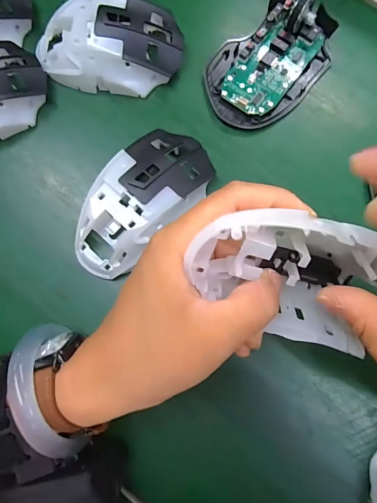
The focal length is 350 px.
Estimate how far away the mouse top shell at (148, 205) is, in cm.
24.0
